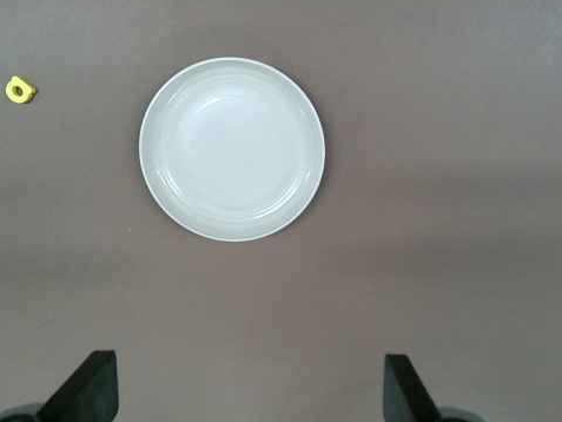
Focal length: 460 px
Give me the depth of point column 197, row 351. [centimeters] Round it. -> 58 centimeters
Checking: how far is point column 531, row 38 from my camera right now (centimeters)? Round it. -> 47 centimeters
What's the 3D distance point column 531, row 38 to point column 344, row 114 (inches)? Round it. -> 8 inches
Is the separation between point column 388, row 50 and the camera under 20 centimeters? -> no
